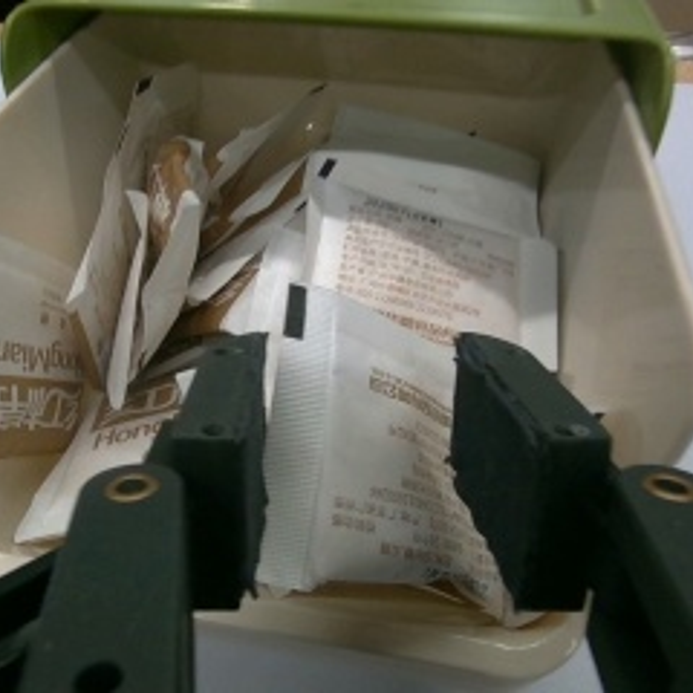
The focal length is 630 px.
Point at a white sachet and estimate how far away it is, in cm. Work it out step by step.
Location: (12, 397)
Edge pixels: (6, 458), (28, 245)
Size in the image = √((28 - 6)² + (458 - 245)²) = 214 px
Actual size ≈ 4.8 cm
Depth = focal length × actual size / size in the image = 630 × 4.8 / 214 = 14.1 cm
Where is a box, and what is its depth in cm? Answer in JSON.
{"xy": [544, 73], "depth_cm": 17.4}
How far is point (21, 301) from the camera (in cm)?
14.0
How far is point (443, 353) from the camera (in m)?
0.136
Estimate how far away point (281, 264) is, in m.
0.149
